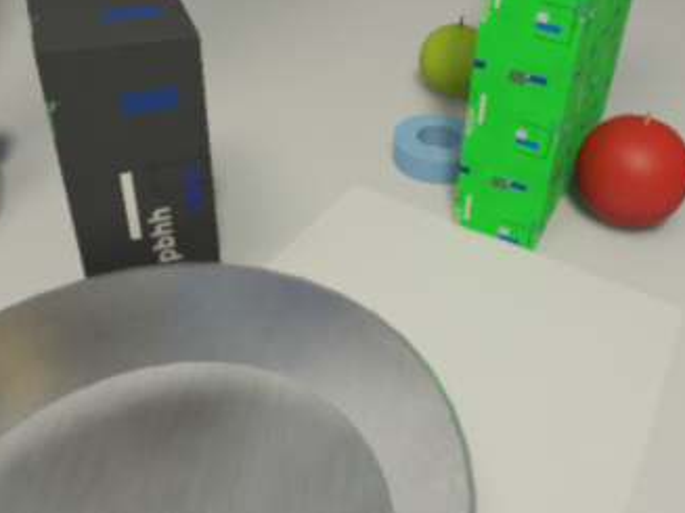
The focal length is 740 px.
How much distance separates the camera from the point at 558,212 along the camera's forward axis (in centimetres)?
49.0

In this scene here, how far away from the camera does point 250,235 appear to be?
0.469m

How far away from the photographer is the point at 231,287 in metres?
0.381

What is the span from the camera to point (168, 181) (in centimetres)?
37.4

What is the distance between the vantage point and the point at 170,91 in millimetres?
344

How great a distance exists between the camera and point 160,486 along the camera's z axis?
0.339 metres

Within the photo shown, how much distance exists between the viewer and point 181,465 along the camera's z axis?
1.137ft

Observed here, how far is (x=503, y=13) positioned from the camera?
375 millimetres
